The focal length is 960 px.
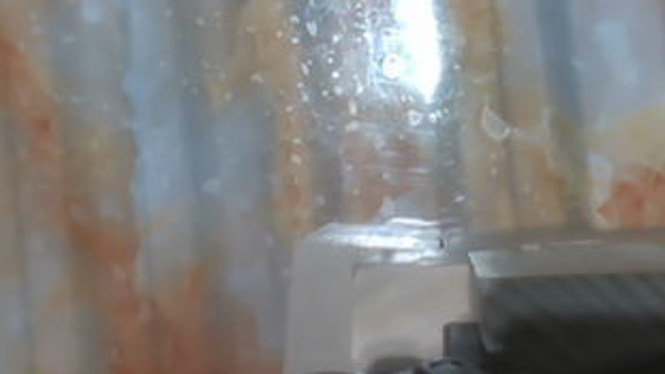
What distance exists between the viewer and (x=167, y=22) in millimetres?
364

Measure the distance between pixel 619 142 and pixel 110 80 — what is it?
0.189 m

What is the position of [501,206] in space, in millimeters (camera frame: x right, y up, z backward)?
(62, -7, -352)

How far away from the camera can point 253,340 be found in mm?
364

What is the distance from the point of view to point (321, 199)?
360mm

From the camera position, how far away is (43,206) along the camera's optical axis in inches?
14.58

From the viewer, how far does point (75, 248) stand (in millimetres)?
370

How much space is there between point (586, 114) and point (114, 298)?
186 mm

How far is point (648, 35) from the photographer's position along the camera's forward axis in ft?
1.129

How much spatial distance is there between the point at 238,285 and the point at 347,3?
112 mm

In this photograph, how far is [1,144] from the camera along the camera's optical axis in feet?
1.219

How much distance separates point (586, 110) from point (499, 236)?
5.7 cm

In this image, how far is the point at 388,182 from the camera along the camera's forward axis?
35.7 cm

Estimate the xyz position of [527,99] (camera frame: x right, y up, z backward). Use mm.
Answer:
(71, 32, -350)

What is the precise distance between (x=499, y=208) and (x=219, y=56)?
11.8 cm

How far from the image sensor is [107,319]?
0.369 meters

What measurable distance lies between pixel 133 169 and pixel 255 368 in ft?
0.281

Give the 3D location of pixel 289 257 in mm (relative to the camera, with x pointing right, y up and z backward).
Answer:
(-15, -26, -362)
